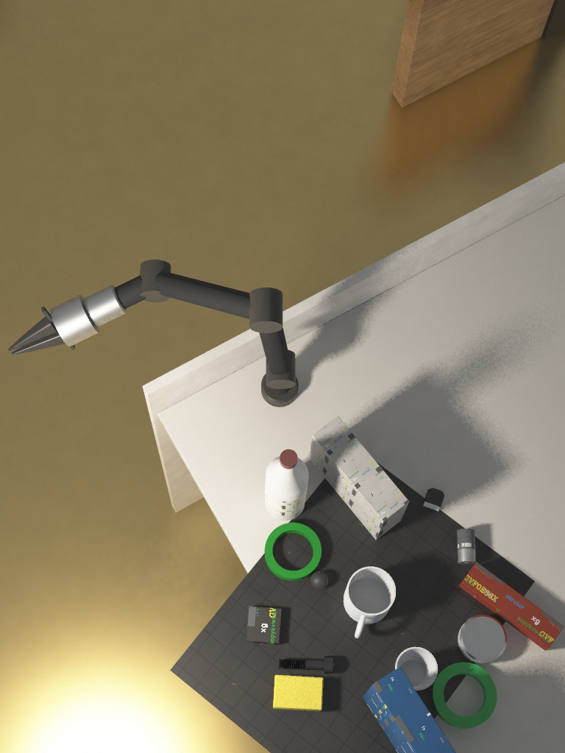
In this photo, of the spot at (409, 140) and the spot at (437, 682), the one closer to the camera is the spot at (437, 682).
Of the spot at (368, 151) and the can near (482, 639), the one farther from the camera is the spot at (368, 151).
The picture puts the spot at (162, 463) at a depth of 2.93 m.
